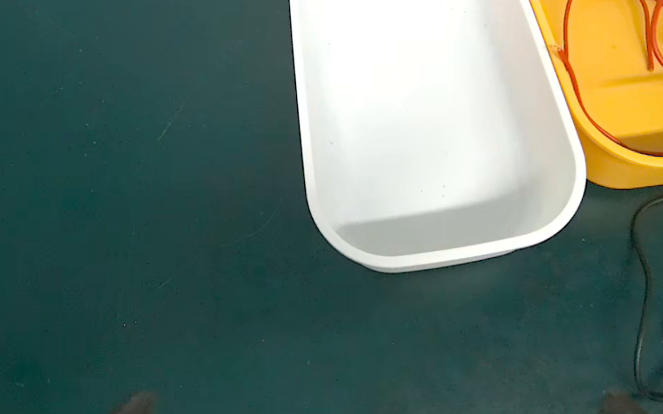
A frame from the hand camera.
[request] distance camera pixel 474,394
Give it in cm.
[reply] It's roughly 29.2 centimeters from the lens.
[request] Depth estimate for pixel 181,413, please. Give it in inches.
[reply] 12.3 inches from the camera.
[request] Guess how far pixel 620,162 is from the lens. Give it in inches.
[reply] 10.6 inches.
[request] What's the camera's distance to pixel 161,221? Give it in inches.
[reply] 14.1 inches from the camera.
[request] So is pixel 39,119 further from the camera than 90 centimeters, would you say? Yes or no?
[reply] no
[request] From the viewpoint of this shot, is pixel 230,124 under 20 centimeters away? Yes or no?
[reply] no
